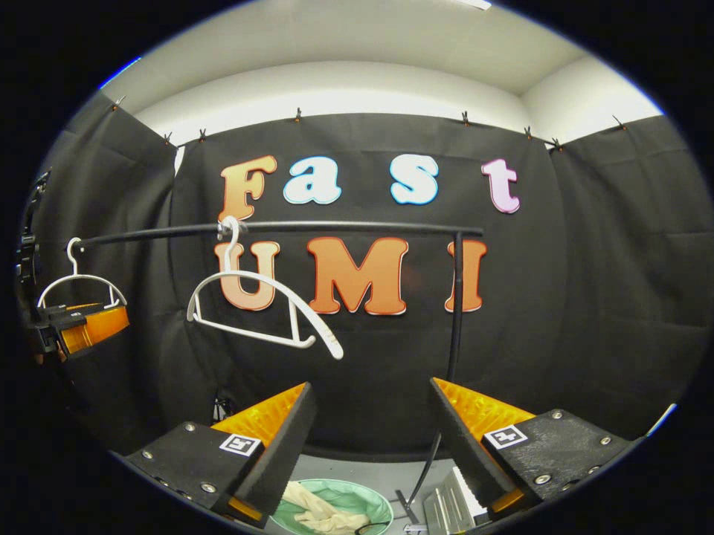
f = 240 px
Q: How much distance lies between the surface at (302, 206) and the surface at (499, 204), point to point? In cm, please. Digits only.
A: 86.1
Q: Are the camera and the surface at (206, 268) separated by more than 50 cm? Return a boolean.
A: true
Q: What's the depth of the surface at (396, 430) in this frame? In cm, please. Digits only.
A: 89.5
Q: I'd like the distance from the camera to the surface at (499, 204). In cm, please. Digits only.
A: 88.7
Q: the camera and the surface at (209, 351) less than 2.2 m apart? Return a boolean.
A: true
